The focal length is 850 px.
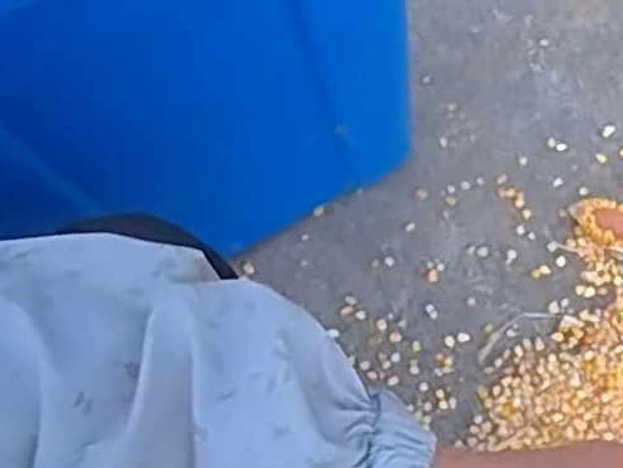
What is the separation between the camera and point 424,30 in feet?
2.738

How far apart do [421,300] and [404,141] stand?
142 mm

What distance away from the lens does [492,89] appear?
0.816 meters

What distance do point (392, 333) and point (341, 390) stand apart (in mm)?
453

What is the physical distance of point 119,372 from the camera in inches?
11.31

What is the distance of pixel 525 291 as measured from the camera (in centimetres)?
73.7

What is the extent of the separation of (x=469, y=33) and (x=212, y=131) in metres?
0.363

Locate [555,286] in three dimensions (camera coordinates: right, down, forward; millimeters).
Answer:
(216, 47, 733)

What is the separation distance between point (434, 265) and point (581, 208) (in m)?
0.141

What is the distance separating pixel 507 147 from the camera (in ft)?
2.599

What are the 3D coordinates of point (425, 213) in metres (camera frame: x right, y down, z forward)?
(0.106, -0.018, 0.780)

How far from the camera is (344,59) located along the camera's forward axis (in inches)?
22.77

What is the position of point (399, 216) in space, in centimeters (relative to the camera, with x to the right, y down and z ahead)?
(8.2, -1.6, 78.1)

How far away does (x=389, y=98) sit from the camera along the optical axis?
660 millimetres

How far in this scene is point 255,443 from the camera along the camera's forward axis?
274mm

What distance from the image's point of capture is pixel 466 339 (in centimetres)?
73.0
